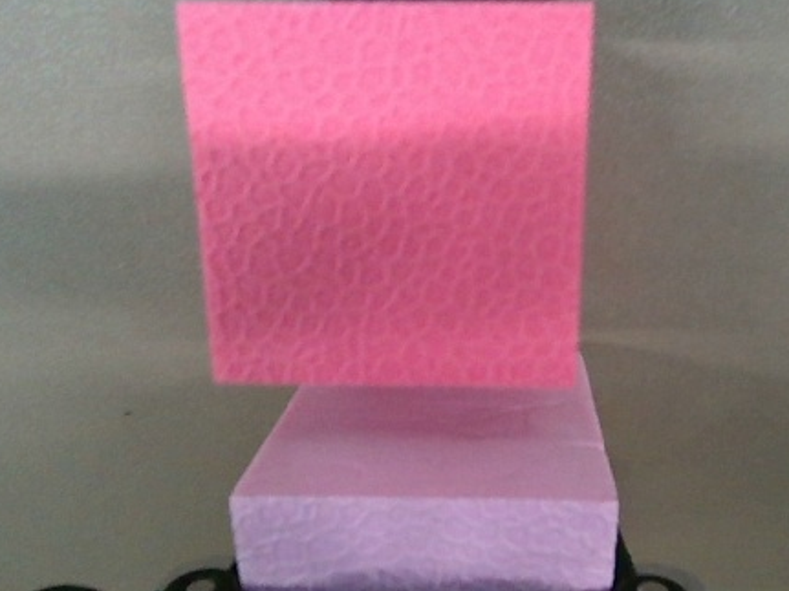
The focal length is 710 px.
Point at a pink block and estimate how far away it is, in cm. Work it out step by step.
Position in the image: (389, 149)
Endpoints: (198, 193), (583, 193)
Size in pixels = 583 - 198 = 385 px
Physical size ≈ 5.5 cm
Depth = focal length × physical size / size in pixels = 710 × 5.5 / 385 = 10.1 cm
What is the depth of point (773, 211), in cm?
16.4
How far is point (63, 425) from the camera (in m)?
0.183
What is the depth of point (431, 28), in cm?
9.5
